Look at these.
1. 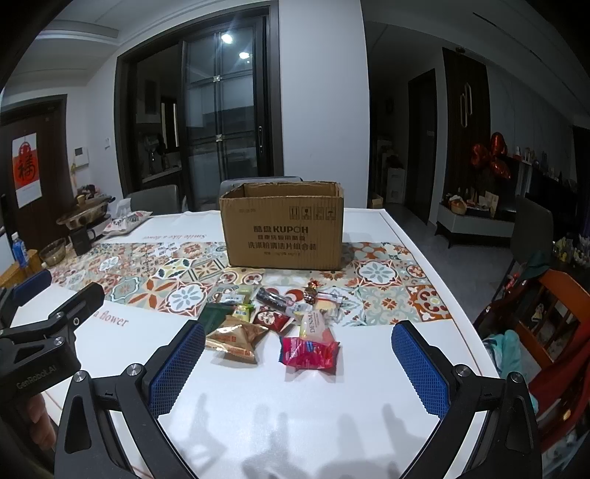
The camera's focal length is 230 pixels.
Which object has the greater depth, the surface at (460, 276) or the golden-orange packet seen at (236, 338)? Of the surface at (460, 276) and the golden-orange packet seen at (236, 338), the one farther from the camera is the surface at (460, 276).
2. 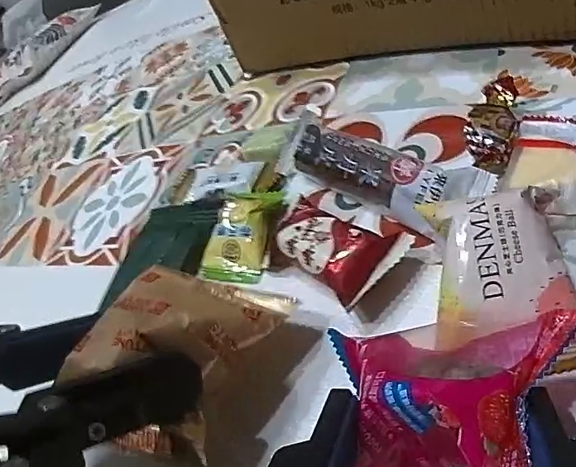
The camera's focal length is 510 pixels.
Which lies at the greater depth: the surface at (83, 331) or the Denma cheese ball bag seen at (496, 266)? Of the surface at (83, 331) and the Denma cheese ball bag seen at (496, 266), the one sitting further away is the surface at (83, 331).
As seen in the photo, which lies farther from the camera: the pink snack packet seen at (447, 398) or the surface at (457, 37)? Looking at the pink snack packet seen at (447, 398) and the surface at (457, 37), the one further back is the surface at (457, 37).
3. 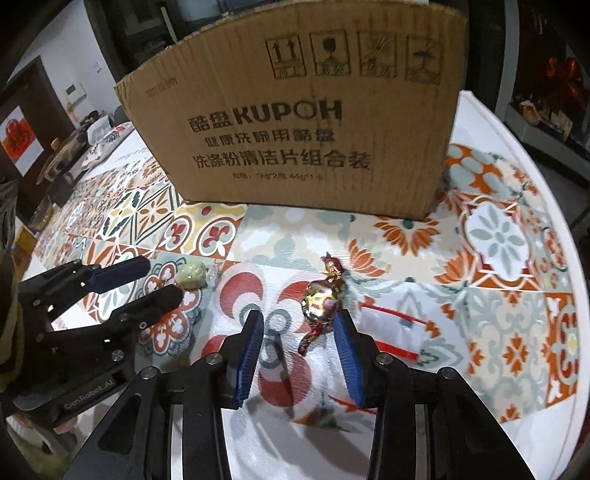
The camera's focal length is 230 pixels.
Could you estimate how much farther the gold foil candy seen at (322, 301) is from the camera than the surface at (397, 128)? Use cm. Relative to the camera, the gold foil candy seen at (322, 301) is deeper than the surface at (397, 128) by 3.0 centimetres.
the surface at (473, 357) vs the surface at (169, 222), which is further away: Of the surface at (473, 357) and the surface at (169, 222), the one with the larger depth is the surface at (169, 222).
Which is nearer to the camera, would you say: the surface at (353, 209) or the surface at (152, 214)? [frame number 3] Of the surface at (353, 209) and the surface at (152, 214), nearest the camera position is the surface at (353, 209).
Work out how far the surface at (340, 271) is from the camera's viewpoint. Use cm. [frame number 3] The camera is separated from the surface at (340, 271) by 15.1 centimetres.
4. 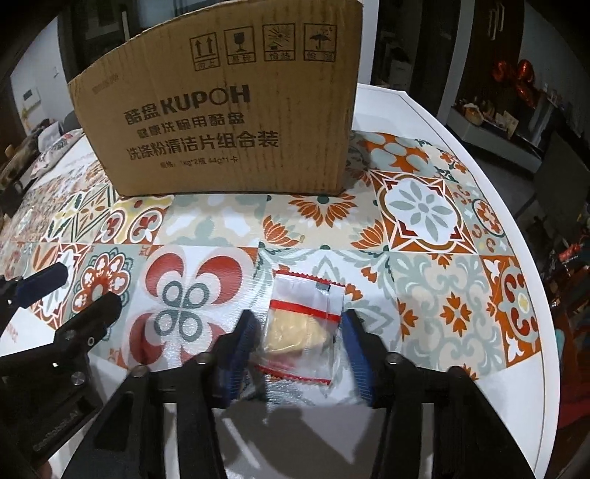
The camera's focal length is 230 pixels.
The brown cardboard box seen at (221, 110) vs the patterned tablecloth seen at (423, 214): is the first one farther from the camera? no
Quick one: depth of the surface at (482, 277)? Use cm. The surface at (482, 277) is at a depth of 13.9 centimetres.
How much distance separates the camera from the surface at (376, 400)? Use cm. In camera coordinates, the surface at (376, 400) has a depth of 6.4 centimetres.
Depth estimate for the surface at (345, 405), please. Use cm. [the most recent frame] The distance from the camera to the surface at (345, 405) comes out to 10.0 centimetres.
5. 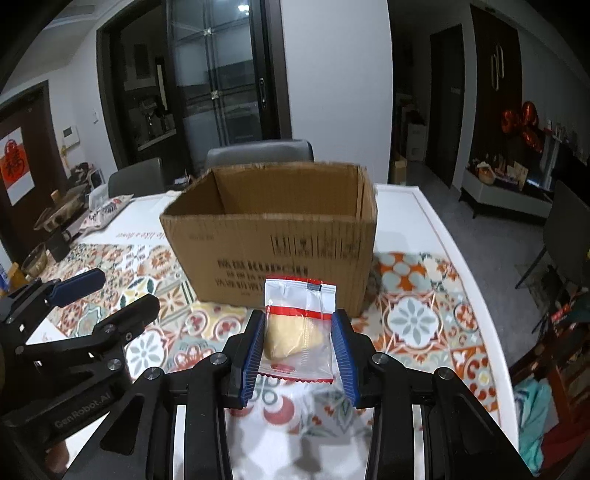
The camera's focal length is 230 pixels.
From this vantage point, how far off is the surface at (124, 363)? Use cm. The surface at (124, 363) lies at roughly 6.7 centimetres from the camera.
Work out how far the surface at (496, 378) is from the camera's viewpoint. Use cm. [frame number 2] The surface at (496, 378) sits 10.1 centimetres from the camera.
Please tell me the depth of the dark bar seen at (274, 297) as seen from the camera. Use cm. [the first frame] The z-distance from the camera to the dark bar seen at (274, 297) is 35.6 centimetres.
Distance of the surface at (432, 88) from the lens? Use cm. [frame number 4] The surface at (432, 88) lies at roughly 178.9 centimetres from the camera.
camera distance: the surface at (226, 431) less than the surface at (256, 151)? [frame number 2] yes
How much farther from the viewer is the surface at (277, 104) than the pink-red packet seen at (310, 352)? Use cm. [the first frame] Relative to the camera, the surface at (277, 104) is deeper than the pink-red packet seen at (310, 352) by 103.5 centimetres.
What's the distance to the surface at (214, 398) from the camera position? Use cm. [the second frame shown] Seen from the camera, the surface at (214, 398) lies at a depth of 18.1 centimetres.
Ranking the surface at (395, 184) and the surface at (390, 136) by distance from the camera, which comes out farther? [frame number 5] Checking the surface at (395, 184) against the surface at (390, 136), the farther from the camera turns out to be the surface at (395, 184).
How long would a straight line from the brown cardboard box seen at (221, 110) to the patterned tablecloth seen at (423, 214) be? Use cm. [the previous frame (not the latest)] The vector from the brown cardboard box seen at (221, 110) to the patterned tablecloth seen at (423, 214) has a length of 17.7 centimetres.
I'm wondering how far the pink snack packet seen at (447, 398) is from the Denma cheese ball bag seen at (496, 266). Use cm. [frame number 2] The distance of the Denma cheese ball bag seen at (496, 266) from the pink snack packet seen at (447, 398) is about 5.4 centimetres.
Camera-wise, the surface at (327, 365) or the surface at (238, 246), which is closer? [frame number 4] Of the two, the surface at (327, 365) and the surface at (238, 246), the one nearest the camera is the surface at (327, 365).
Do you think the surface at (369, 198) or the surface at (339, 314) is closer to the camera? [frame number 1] Between the surface at (369, 198) and the surface at (339, 314), the lens is nearest to the surface at (339, 314).
